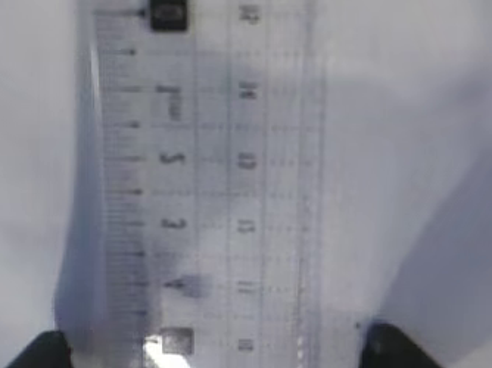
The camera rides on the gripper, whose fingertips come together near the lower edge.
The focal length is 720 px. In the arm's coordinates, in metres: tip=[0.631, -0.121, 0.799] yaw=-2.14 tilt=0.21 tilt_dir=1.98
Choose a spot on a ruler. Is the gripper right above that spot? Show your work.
Ruler: pixel (204, 64)
Going straight down, the gripper lands at: (210, 350)
Gap right in the image ≈ -0.002 m
Gap up in the image ≈ 0.050 m
Image right, in the arm's axes = (cos(yaw), sin(yaw)) = (cos(-2.14), sin(-2.14)) = (-0.539, -0.842)
Image up, in the arm's axes = (-sin(yaw), cos(yaw)) = (0.842, -0.539)
Move = gap right × image right + gap up × image up = -0.002 × (-0.539, -0.842) + 0.050 × (0.842, -0.539) = (0.043, -0.025) m
Target = tip + move = (0.631, -0.121) + (0.043, -0.025) = (0.674, -0.146) m
Length of the move = √(0.043² + (-0.025)²) = 0.050 m
Lined up (within 0.02 m)? 0.050 ≥ 0.02, so no
